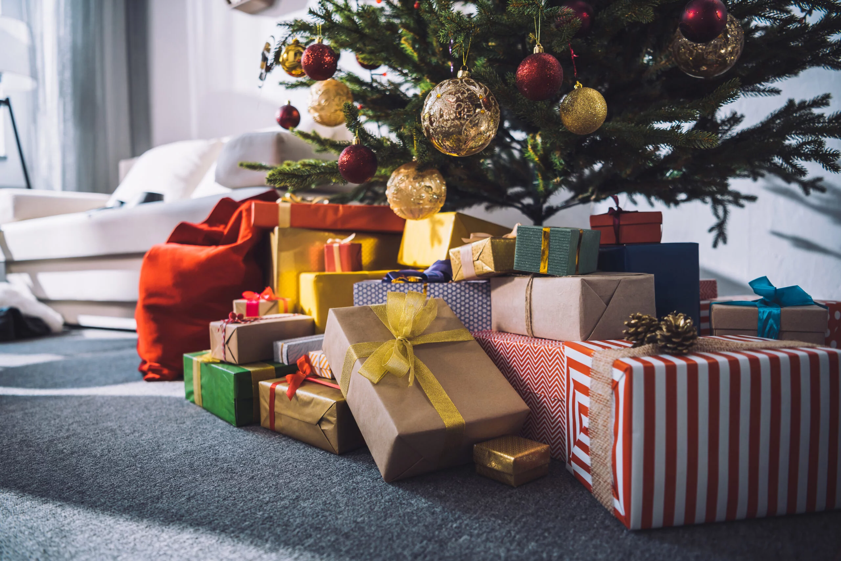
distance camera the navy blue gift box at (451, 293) 1187 mm
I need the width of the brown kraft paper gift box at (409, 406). 237 mm
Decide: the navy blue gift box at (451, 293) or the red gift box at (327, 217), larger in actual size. the red gift box
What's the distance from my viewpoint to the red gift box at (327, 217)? 1526 mm
